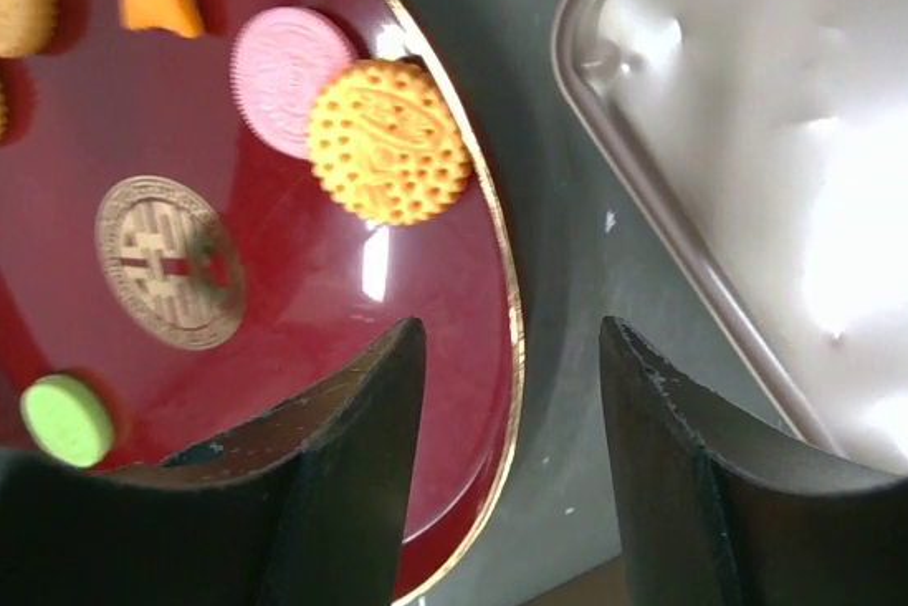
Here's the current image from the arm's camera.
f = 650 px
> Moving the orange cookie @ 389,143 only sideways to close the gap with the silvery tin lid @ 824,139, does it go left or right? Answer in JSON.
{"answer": "right"}
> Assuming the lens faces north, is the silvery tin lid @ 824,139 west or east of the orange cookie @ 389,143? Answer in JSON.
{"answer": "east"}
